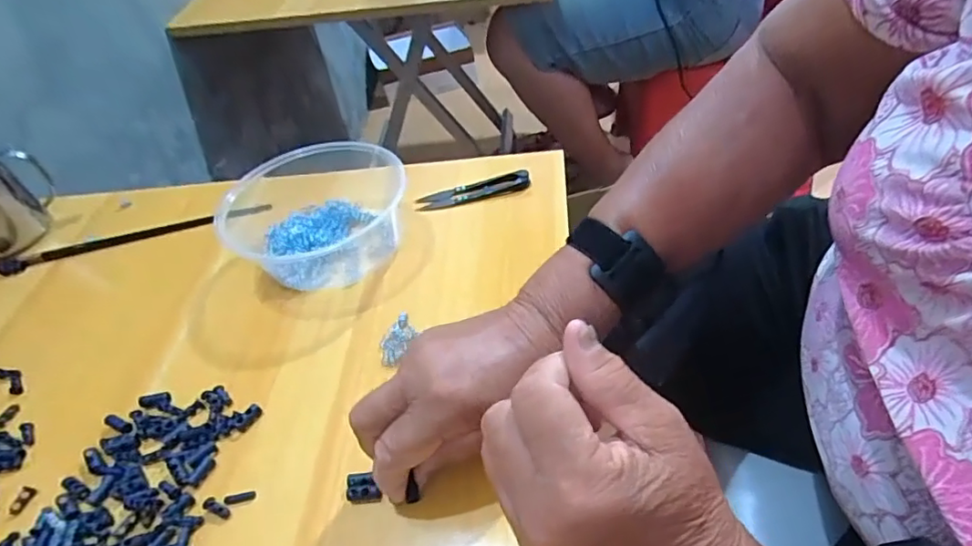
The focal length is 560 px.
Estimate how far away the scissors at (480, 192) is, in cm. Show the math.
Edge pixels: (417, 209), (530, 177)
Real span across the line of sight: about 10.5 cm
Apparent span = sqrt((530 - 417)^2 + (209 - 177)^2) = 117 px
Depth = focal length * real span / apparent span = 560 * 10.5 / 117 = 50.3 cm
